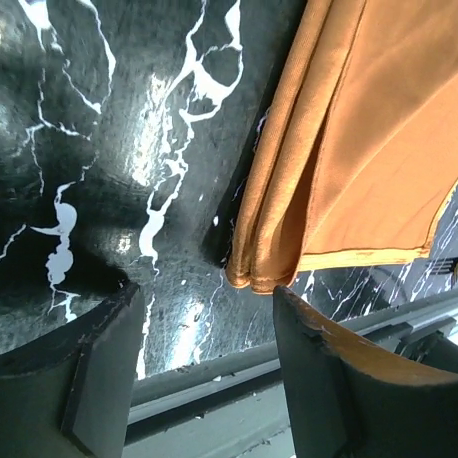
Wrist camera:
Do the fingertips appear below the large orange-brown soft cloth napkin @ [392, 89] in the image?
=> Yes.
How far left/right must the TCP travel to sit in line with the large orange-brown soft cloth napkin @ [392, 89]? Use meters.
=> It's 0.088 meters to the right.
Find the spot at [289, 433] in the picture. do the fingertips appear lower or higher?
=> In the picture, the fingertips appear higher than the spot at [289, 433].
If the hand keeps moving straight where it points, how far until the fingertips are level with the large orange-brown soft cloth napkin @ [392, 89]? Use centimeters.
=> 9.8 centimeters or so.
